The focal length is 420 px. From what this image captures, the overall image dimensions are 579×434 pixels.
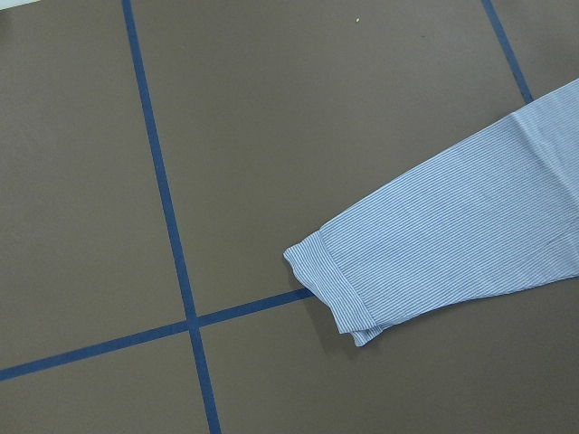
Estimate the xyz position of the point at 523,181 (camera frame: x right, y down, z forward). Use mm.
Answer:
(241, -39, 434)

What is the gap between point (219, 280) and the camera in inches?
16.35

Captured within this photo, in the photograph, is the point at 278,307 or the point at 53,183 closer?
the point at 278,307

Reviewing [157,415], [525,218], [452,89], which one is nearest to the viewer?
[157,415]

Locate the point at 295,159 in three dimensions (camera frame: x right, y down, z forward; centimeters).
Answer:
(0.6, -6.3, 44.2)

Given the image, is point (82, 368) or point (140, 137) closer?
point (82, 368)

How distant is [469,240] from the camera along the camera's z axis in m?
0.421

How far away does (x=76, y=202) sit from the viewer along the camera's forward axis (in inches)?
17.03

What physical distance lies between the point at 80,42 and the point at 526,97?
498 millimetres

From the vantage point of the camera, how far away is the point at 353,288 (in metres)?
0.405

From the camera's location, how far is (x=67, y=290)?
41.4 centimetres

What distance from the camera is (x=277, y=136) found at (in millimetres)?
447

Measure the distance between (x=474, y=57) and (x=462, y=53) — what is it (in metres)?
0.013

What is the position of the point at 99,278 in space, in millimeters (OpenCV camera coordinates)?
(-189, 59, 416)

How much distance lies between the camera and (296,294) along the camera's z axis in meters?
0.413

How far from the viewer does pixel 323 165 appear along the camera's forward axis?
17.35 inches

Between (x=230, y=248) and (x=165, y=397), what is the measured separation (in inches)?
5.96

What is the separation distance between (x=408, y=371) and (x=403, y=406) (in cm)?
3.2

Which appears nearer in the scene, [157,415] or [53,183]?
[157,415]

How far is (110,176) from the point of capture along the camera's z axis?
1.440 feet

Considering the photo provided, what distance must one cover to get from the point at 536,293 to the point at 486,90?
0.219 m

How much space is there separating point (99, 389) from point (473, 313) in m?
0.364

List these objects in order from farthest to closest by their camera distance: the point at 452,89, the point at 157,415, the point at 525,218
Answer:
the point at 452,89, the point at 525,218, the point at 157,415
